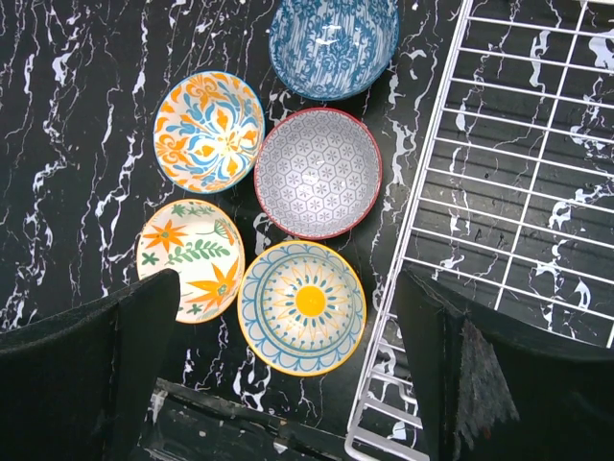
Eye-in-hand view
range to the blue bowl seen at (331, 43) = 15.1 inches.
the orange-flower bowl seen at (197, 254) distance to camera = 16.6 inches.
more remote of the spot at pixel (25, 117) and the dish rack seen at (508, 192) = The spot at pixel (25, 117).
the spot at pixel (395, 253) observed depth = 13.0 inches.
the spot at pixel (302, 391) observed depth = 15.7 inches.
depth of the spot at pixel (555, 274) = 13.3 inches.
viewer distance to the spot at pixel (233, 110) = 16.0 inches.
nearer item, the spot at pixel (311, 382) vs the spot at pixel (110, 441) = The spot at pixel (110, 441).
